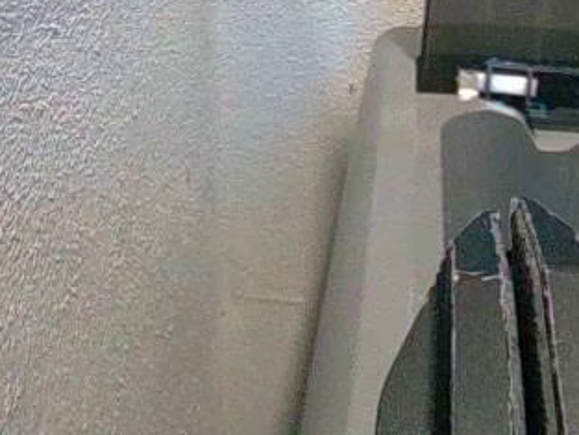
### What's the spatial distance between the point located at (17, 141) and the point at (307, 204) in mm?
392 mm

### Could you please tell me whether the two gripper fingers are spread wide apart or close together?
Close together

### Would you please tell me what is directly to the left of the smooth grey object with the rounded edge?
A pale, bumpy-textured surface

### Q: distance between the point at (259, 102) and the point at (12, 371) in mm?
358 mm

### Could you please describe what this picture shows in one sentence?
A close view of a pale, bumpy-textured surface beside a smooth grey object with a rounded edge, with dark gripper fingers at the lower right and a dark item at the top right.

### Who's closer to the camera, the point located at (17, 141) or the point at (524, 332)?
the point at (524, 332)

